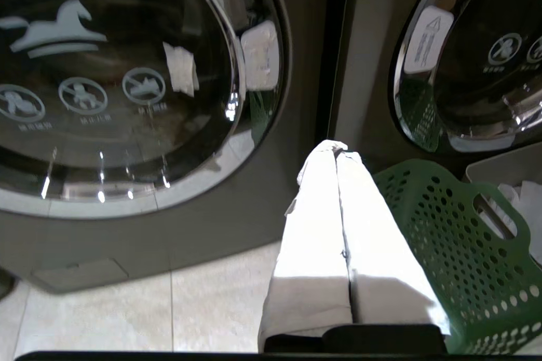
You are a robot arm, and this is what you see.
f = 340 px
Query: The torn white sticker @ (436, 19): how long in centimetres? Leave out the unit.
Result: 9
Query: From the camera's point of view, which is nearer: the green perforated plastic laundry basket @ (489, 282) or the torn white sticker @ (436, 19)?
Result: torn white sticker
